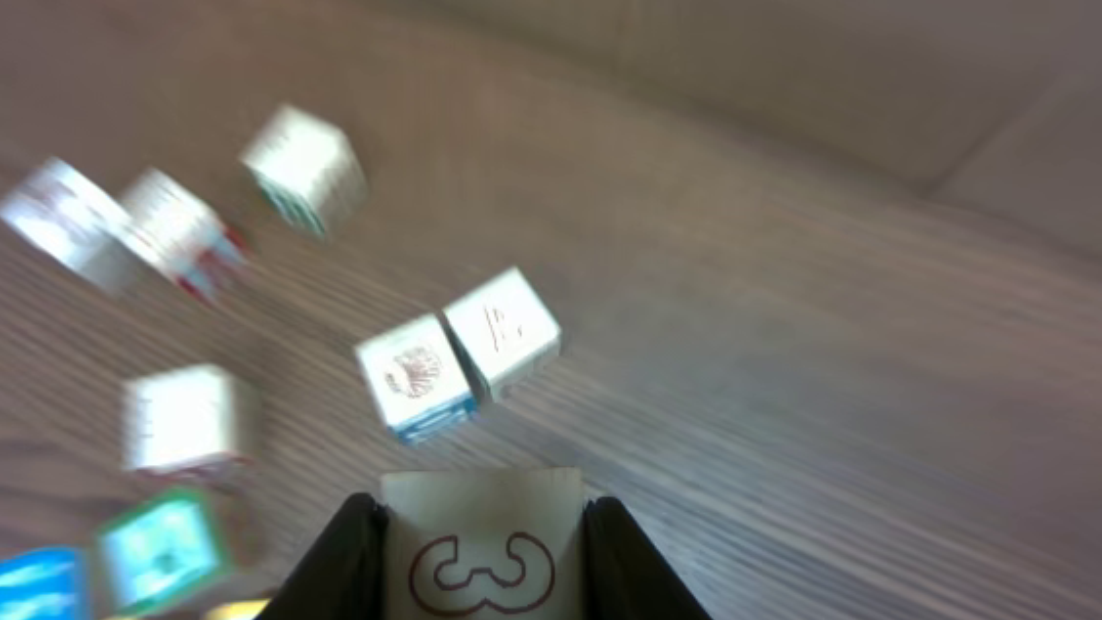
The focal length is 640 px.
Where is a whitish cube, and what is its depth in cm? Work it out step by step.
Location: (57, 210)
Edge pixels: (53, 257), (102, 191)
Apparent size = √((102 - 53)² + (257 - 191)²) = 82 px
Physical size ≈ 3.1 cm
Distance = focal length · physical size / apparent size = 640 · 3.1 / 82 = 24.2 cm
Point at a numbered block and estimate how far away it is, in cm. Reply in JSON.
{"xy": [18, 601], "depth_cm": 19.0}
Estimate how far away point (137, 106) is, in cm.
30.1
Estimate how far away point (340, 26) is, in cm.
31.6
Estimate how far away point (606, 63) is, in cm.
30.1
